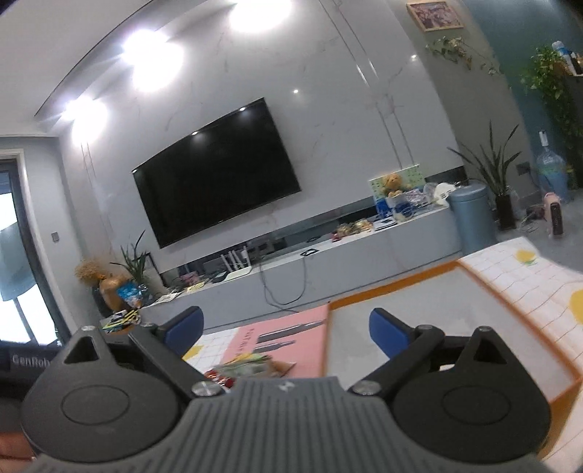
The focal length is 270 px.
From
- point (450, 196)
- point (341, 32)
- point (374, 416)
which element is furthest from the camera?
point (341, 32)

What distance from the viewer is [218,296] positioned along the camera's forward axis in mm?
1810

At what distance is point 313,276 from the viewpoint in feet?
5.483

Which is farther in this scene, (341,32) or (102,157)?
(102,157)

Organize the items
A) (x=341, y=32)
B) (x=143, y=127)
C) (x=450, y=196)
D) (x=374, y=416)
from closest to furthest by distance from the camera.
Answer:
(x=374, y=416), (x=450, y=196), (x=341, y=32), (x=143, y=127)

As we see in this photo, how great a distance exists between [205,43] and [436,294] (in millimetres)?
2304

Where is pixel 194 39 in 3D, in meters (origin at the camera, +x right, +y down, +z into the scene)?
(-0.769, -1.696, 1.669)

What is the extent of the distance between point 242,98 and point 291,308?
59.01 inches

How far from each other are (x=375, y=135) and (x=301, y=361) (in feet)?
5.322

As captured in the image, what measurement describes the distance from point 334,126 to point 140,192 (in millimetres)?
1546

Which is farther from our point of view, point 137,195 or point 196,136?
point 137,195

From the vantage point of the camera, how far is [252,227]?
6.363 ft

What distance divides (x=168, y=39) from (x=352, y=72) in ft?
5.300

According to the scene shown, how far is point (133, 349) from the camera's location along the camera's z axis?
0.079 m

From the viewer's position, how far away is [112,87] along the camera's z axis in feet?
6.134

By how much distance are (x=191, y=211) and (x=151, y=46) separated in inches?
62.94

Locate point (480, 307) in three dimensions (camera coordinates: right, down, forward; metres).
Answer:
(0.250, 0.080, 0.283)

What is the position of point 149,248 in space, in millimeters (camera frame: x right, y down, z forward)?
(-1180, 26, 2130)

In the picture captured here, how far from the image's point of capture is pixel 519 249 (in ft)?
1.511

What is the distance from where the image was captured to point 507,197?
1.355 meters

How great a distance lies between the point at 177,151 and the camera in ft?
5.899

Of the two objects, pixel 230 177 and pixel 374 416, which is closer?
pixel 374 416

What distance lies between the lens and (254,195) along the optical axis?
5.860 ft
